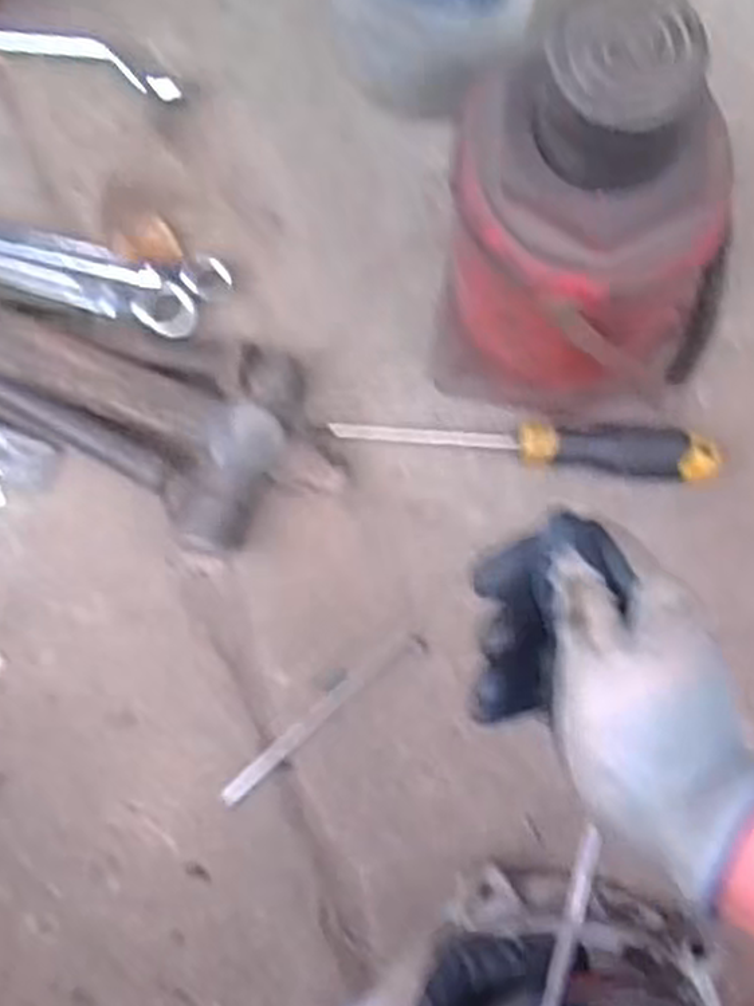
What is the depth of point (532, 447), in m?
0.602
